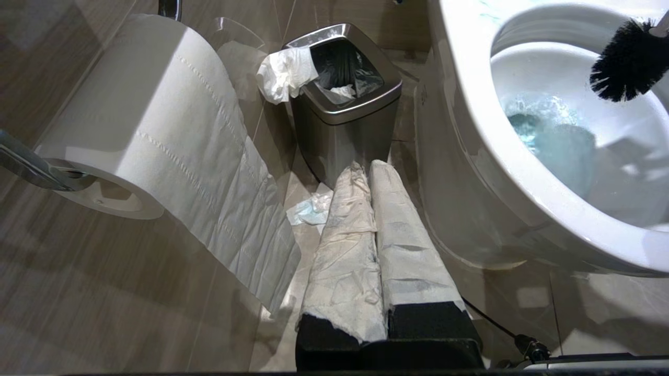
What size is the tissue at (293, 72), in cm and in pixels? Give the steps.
Physical size ≈ 10.9 cm
Edge pixels: (257, 84), (314, 66)
Size in pixels = √((314 - 257)² + (84 - 66)²) = 60 px
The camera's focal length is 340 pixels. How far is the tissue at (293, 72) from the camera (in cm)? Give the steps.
Depth = focal length × physical size / size in pixels = 340 × 10.9 / 60 = 61.8 cm
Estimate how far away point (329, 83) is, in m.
0.791
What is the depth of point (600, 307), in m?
0.729
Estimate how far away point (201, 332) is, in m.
0.458
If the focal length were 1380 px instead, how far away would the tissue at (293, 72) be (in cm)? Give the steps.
Depth = focal length × physical size / size in pixels = 1380 × 10.9 / 60 = 250.7 cm
